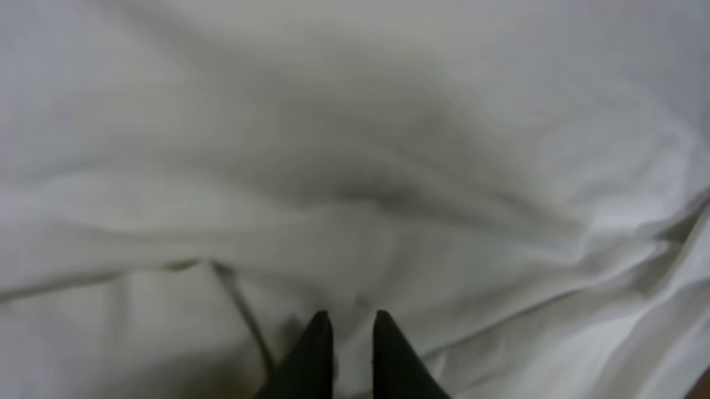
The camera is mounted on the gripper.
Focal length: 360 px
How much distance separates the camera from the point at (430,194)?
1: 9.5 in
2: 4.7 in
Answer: 2
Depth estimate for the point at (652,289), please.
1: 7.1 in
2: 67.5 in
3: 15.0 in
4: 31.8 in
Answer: 1
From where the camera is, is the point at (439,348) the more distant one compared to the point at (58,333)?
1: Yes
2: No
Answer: 1
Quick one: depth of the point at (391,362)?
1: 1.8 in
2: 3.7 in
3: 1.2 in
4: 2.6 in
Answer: 4
